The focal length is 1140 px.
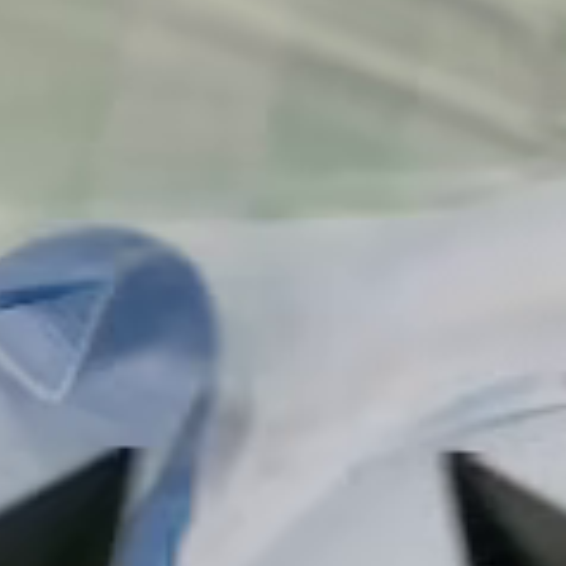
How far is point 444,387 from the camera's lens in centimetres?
30.9

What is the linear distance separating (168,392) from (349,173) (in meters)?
0.072

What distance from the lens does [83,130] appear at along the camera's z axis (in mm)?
252

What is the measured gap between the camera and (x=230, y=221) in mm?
272

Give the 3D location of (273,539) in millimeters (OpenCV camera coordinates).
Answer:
(-2, 64, 285)

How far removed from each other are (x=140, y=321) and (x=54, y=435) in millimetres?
32

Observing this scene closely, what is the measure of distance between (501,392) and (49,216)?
13.9 centimetres

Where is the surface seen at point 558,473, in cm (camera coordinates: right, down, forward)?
(8.1, 5.6, 33.2)

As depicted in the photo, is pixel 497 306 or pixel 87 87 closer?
pixel 87 87

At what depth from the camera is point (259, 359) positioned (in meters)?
0.279

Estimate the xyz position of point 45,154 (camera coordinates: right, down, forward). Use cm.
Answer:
(-5.1, -2.8, 24.9)

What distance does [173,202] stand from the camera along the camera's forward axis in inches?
10.40

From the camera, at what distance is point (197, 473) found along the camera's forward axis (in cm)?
27.3

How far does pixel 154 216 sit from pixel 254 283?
0.031 meters

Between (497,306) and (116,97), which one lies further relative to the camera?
(497,306)

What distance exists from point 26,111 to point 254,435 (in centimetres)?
9.4

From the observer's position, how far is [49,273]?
25.0 centimetres

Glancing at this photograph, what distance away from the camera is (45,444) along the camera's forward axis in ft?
0.827

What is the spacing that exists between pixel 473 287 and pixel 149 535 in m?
0.110

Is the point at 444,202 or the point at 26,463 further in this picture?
the point at 444,202

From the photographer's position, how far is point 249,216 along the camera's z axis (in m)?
0.275
